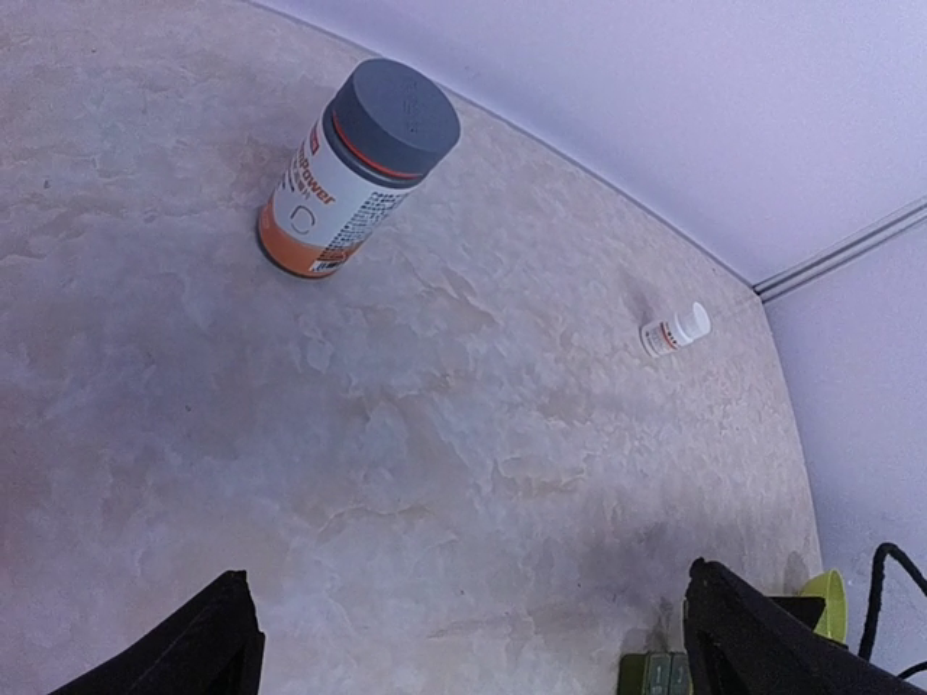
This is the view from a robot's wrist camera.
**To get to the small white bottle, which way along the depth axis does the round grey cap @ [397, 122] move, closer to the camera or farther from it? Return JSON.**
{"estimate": "farther"}

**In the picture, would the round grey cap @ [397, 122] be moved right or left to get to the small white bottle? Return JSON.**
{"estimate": "right"}

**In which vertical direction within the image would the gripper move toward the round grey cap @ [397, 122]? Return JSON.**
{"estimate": "up"}

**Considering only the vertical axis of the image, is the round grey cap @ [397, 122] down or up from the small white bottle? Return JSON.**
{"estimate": "up"}

